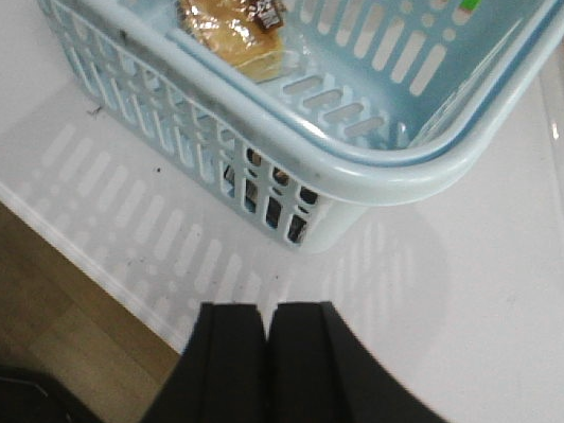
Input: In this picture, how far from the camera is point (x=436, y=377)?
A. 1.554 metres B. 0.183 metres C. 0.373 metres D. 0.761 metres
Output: C
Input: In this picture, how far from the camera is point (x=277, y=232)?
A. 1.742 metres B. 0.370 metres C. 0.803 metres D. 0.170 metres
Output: B
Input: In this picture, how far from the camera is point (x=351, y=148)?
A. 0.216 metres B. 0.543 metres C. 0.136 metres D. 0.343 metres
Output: A
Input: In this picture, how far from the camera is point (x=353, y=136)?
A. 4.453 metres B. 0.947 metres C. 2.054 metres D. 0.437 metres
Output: D
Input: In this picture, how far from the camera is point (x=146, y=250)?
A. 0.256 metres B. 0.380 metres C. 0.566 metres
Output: B
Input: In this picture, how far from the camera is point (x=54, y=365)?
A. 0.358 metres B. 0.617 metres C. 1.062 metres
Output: C
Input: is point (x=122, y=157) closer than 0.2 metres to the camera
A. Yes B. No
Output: B
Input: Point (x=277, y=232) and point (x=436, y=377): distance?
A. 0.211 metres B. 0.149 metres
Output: B
